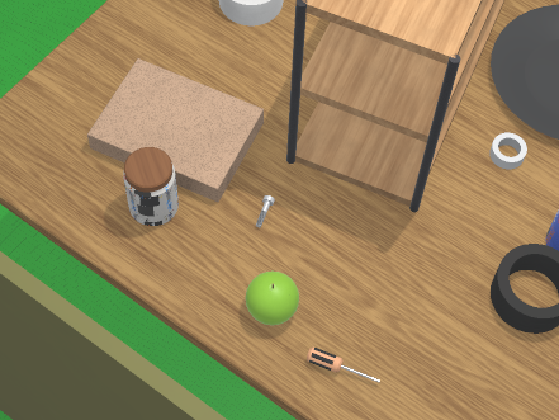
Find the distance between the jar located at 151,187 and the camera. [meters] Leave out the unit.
1.39
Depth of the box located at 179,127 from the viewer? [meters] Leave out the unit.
1.51
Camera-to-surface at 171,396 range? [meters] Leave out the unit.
1.16
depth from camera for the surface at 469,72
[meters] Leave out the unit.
1.59
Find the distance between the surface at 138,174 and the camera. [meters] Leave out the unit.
1.39
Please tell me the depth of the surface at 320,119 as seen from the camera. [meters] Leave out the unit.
1.55
